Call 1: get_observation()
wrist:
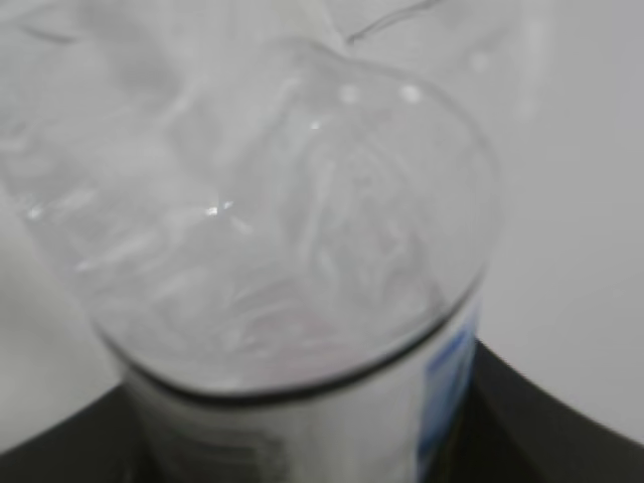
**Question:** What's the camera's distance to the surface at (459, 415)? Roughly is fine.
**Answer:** 75 mm

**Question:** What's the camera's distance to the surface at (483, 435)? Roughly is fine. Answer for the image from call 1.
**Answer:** 66 mm

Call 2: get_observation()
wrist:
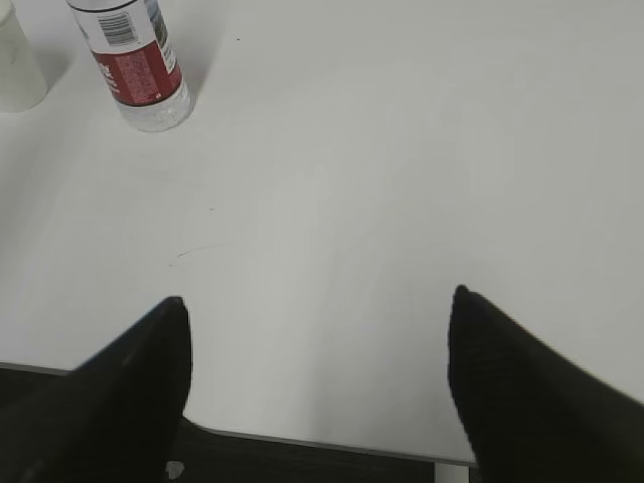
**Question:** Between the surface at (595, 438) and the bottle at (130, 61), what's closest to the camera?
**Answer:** the surface at (595, 438)

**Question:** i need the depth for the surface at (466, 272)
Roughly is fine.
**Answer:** 359 mm

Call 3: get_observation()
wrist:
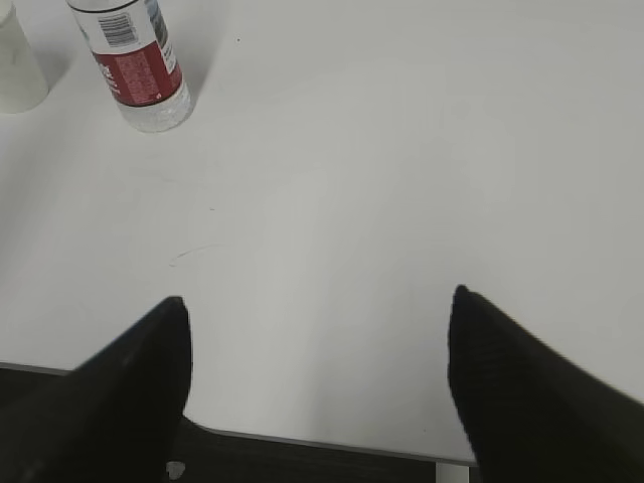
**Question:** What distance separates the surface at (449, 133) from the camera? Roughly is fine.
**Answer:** 438 mm

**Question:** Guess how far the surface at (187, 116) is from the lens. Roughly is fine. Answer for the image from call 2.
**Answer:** 460 mm

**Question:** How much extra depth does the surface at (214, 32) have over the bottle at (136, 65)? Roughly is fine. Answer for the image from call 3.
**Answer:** 148 mm

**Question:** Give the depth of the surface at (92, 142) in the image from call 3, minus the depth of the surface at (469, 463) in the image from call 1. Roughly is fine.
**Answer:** 375 mm

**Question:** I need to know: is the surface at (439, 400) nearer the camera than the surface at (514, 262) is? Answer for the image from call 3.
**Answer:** yes

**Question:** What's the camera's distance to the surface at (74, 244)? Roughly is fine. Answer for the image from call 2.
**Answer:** 381 mm

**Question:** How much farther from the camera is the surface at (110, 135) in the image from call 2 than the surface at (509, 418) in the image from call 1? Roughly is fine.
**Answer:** 378 mm

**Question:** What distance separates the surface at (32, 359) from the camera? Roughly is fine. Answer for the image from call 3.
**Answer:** 331 mm

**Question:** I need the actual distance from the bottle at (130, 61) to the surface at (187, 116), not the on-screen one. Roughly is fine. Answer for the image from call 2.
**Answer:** 85 mm

